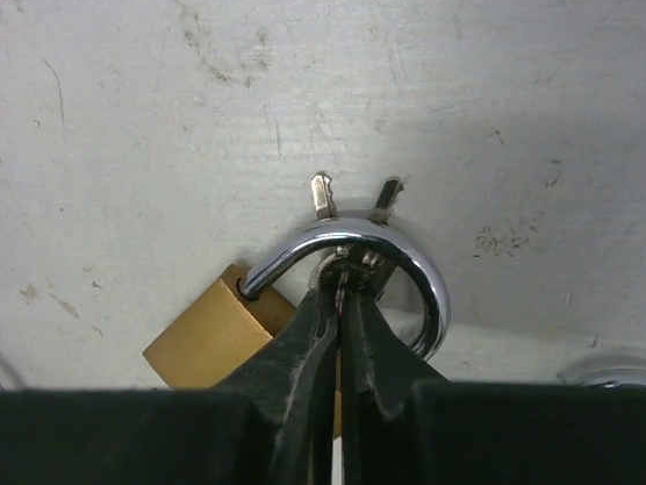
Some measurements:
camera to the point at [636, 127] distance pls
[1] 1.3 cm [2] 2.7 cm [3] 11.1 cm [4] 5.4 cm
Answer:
3
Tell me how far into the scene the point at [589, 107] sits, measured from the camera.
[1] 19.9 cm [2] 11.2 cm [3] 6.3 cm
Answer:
2
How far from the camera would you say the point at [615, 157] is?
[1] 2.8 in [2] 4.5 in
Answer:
2
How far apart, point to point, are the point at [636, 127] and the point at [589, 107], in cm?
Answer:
1.2 cm
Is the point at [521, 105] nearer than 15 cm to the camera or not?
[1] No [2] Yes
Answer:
2
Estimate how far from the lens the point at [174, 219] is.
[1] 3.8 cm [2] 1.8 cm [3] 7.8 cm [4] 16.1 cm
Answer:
4
